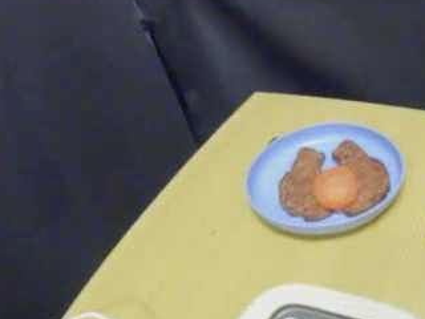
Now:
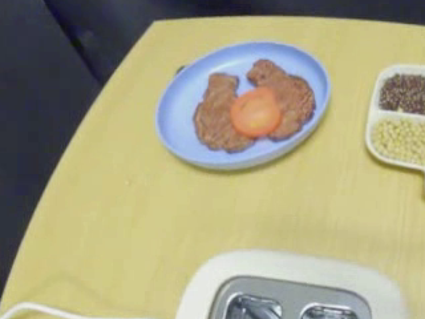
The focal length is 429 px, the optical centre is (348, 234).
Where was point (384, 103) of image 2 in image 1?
out of view
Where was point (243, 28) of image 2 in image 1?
[334, 110]
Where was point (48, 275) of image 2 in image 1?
[119, 297]
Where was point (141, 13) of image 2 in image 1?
[244, 83]
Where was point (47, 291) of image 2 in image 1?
[114, 310]
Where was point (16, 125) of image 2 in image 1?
[112, 165]
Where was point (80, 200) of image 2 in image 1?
[161, 240]
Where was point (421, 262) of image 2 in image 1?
out of view
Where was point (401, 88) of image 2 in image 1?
out of view
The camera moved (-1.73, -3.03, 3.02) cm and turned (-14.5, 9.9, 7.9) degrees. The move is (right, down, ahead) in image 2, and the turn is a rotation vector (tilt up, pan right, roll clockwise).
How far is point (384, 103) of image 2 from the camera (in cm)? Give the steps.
Same point in image 1: out of view, so can't triangulate
Depth ≈ 45.4 cm
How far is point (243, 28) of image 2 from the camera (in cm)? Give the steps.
Same point in image 1: (334, 110)
Lens distortion: too large to triangulate
Depth ≈ 55.2 cm
